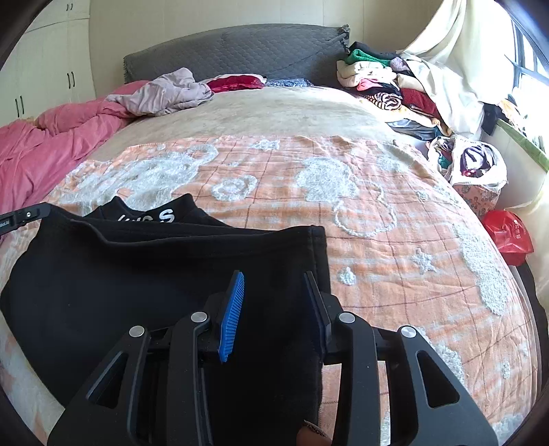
- Using depth, how far is the cloth at [137, 281] from the point at [161, 216] in cm?
- Straight-line distance, the cloth at [137, 281] to the point at [161, 216]: 8.0 centimeters.
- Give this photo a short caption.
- A black garment lies spread out on a bed in front of the gripper.
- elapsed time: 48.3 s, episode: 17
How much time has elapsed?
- 48.3 s
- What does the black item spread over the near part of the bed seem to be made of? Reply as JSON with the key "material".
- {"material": "fabric"}
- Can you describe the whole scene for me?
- This is a bedroom with a bed that has dark clothing laid across its near end. More clothes are piled at the far corner, and pink fabric hangs over the left side. White cupboards stand at the back left, and a window with a pale curtain is on the right.
- Quick one: depth of the cloth at [137, 281] in cm?
- The cloth at [137, 281] appears at a camera distance of 16.9 centimeters.
- What's the as-the-crow-flies distance from the surface at [230, 398] to the surface at [388, 85] in cm?
- The straight-line distance between the surface at [230, 398] and the surface at [388, 85] is 157.3 centimeters.
- how far away is the surface at [142, 67] from the grey headboard at [240, 48]
In cm, please.
- The direct distance between the grey headboard at [240, 48] and the surface at [142, 67] works out to 101.0 centimeters.
